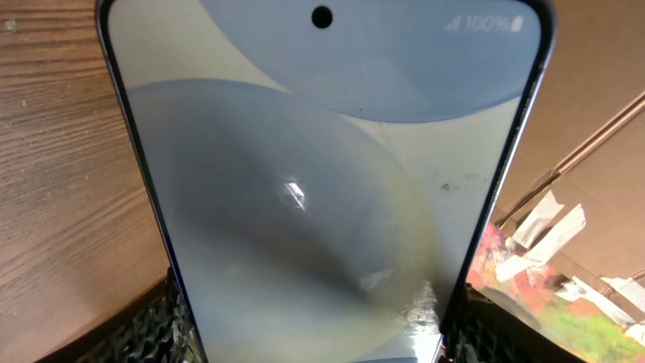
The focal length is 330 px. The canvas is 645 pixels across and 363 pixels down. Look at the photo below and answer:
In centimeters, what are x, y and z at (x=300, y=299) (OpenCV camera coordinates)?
(-0.6, 3.2, 9.0)

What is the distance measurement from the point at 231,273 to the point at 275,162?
35 mm

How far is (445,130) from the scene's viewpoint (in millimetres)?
64

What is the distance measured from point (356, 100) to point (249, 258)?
4.7cm

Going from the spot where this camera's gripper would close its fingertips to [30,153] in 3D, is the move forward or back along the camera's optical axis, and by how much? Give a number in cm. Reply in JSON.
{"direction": "forward", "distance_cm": 7.9}

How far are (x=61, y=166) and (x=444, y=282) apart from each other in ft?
0.724

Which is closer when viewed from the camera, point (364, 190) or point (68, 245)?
point (364, 190)

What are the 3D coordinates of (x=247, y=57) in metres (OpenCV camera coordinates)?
(-0.013, -0.022, 0.058)

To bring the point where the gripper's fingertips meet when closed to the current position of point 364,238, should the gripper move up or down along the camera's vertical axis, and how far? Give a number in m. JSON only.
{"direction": "up", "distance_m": 0.020}

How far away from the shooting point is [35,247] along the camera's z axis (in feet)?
0.714

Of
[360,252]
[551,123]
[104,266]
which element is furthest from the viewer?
[551,123]

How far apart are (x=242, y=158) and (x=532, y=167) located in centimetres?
93.9

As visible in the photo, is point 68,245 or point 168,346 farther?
point 68,245

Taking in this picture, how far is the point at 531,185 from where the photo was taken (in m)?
0.847

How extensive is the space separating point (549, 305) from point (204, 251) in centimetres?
118.3

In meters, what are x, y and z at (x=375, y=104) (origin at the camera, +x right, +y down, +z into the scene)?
(0.010, -0.015, 0.062)

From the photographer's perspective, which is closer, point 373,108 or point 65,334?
point 373,108

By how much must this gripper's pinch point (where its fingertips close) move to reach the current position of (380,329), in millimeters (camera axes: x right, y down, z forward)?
(18, 10, 1)

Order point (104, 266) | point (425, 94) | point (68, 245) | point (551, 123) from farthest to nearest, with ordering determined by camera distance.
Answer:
point (551, 123) → point (104, 266) → point (68, 245) → point (425, 94)

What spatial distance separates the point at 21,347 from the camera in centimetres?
27.4

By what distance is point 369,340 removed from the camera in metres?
0.100

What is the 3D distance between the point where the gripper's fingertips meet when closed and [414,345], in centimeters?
3.2

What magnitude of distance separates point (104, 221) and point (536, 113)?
877mm

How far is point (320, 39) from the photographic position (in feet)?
0.184

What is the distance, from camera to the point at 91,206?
0.769 feet

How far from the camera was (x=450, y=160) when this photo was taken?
0.219ft

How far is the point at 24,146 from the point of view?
0.556 ft
